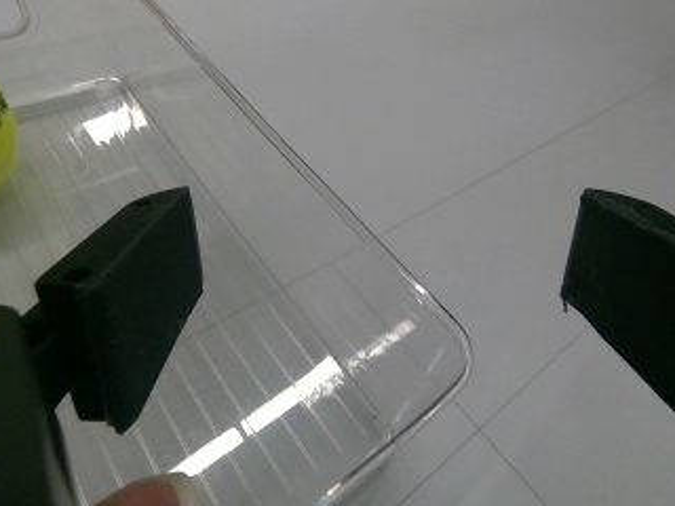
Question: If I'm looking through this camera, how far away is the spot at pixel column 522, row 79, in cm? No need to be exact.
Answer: 32 centimeters

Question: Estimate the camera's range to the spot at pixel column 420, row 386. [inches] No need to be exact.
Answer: 7 inches

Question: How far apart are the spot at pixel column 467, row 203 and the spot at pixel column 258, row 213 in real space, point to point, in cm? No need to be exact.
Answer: 11 centimeters

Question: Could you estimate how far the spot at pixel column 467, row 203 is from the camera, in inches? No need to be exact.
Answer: 9 inches

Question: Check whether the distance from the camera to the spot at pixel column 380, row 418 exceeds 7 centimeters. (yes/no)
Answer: Yes

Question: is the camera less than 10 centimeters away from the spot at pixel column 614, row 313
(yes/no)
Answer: Yes

